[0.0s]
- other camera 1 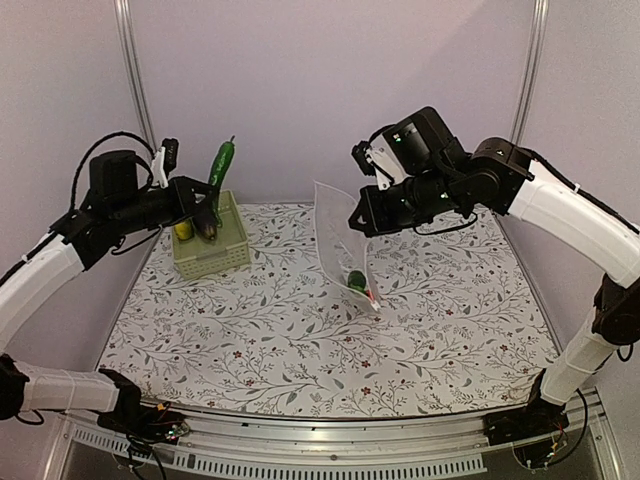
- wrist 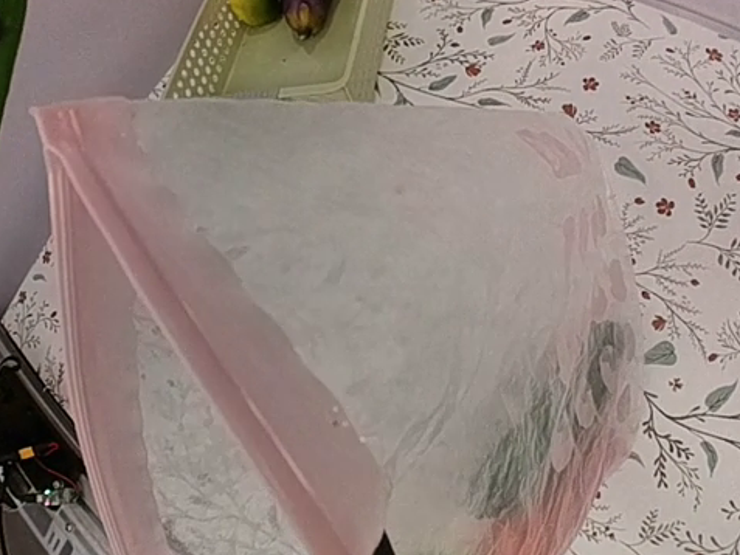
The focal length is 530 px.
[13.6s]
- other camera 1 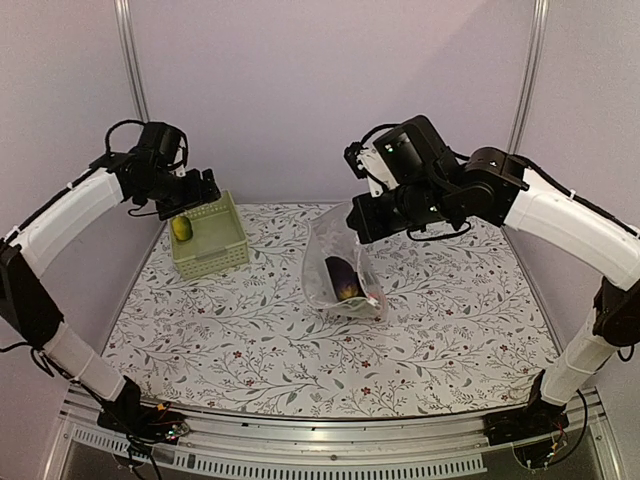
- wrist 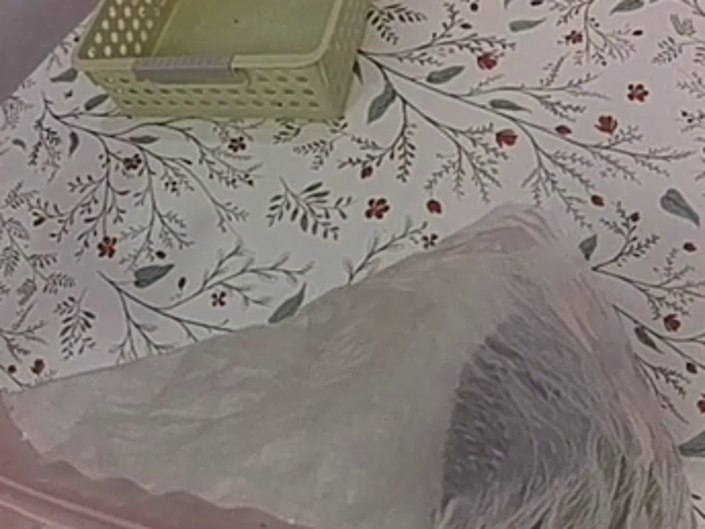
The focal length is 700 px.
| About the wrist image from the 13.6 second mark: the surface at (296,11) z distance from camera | 0.574 meters. |
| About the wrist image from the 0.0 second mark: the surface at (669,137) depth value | 0.412 meters. |
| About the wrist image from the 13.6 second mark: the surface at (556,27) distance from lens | 0.518 meters. |
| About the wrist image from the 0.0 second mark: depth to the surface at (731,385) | 0.335 meters. |
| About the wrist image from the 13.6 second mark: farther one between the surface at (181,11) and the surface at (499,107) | The surface at (181,11). |
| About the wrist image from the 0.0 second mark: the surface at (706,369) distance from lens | 0.345 meters. |
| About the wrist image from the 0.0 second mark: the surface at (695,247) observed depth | 0.376 meters. |
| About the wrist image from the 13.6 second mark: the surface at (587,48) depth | 0.504 meters. |
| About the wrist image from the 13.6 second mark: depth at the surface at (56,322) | 0.490 meters. |
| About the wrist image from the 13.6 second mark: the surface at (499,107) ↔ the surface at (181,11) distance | 0.311 meters. |
